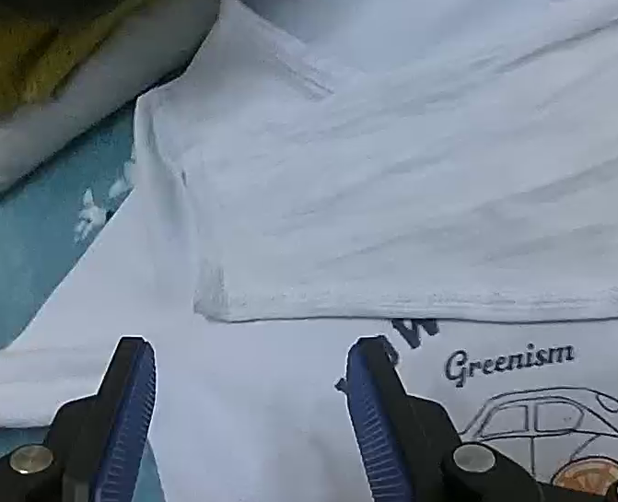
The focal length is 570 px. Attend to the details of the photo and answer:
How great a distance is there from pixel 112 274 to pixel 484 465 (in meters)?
0.25

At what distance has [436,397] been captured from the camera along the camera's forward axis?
18.1cm

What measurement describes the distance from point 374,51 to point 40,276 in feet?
0.88

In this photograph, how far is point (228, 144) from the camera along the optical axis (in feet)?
0.81

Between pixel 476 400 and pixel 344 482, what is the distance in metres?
0.06

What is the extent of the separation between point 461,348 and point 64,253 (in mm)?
261

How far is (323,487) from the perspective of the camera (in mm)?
202

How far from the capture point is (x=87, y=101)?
0.30 metres

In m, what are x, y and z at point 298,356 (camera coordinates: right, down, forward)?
(-0.003, 0.040, 0.212)

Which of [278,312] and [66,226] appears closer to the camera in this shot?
[278,312]

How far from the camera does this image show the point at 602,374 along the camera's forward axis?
154 mm

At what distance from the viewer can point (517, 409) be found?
0.550 feet

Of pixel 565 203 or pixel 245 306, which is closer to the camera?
pixel 565 203

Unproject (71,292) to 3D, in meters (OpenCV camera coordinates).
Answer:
(-0.141, 0.026, 0.319)

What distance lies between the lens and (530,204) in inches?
6.68

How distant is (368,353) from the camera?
0.381ft

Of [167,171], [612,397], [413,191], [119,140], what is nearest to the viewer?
[612,397]

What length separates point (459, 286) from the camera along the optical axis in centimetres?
18.0

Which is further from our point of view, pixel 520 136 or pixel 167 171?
pixel 167 171

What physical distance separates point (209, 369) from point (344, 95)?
12.5 cm

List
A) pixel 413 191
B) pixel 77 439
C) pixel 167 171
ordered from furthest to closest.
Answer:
pixel 167 171, pixel 413 191, pixel 77 439

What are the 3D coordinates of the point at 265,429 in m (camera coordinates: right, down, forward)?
(-0.016, 0.072, 0.220)

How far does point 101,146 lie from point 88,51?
7.1 centimetres
